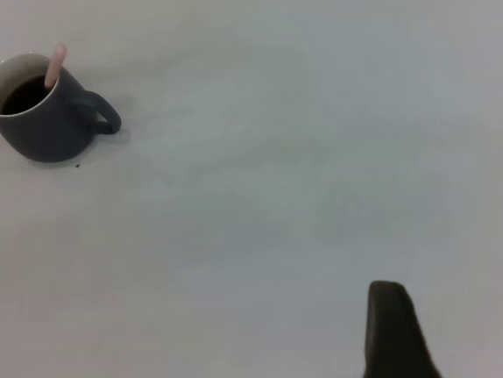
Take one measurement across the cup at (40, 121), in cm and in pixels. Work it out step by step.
Physical span ≈ 9.2 cm
Edges: (18, 150), (73, 78)
Span in pixels = √((73 − 18)² + (150 − 78)²) = 91 px
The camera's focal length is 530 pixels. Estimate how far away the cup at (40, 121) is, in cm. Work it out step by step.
Depth = focal length × physical span / span in pixels = 530 × 9.2 / 91 = 53.6 cm
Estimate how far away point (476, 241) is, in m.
0.49
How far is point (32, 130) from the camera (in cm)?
51.2
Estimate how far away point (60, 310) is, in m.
0.49
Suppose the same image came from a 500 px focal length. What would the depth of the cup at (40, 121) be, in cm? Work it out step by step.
Depth = focal length × physical span / span in pixels = 500 × 9.2 / 91 = 50.5 cm
